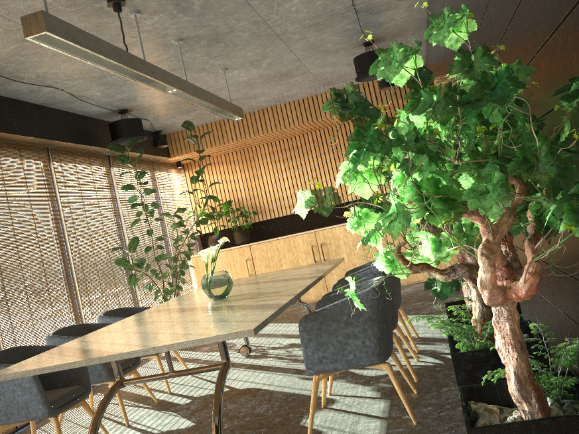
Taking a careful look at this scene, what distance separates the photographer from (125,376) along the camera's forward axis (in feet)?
18.9

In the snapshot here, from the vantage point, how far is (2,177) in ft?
21.4

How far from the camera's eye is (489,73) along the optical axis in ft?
4.39

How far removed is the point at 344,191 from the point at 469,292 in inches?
321

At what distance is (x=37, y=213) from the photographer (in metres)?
6.97

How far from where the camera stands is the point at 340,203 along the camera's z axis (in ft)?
5.11

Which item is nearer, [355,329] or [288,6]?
[355,329]

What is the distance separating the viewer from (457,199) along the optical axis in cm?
148

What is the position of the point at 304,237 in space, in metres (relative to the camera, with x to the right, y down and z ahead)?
(0.27, 0.37, 10.52)

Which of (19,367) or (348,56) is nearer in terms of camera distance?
(19,367)

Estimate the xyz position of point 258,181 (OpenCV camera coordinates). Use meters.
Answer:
(-0.60, -0.68, 11.30)

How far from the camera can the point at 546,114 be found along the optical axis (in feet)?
7.40

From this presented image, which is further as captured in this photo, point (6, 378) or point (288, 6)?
point (288, 6)

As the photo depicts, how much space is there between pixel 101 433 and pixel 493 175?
4923mm

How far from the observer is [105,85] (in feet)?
22.4

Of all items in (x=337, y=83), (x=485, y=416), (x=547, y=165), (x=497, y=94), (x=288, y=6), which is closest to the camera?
(x=547, y=165)

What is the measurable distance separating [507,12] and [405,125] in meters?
1.39

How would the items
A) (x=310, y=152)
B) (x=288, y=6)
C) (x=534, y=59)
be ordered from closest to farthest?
(x=534, y=59)
(x=288, y=6)
(x=310, y=152)

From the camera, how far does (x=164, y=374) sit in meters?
4.21

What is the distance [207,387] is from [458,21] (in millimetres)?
5243

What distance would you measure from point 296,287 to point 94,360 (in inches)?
73.3

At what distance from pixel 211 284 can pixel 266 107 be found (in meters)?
5.37

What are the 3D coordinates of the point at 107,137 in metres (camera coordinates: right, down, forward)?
(-2.62, -1.14, 8.45)
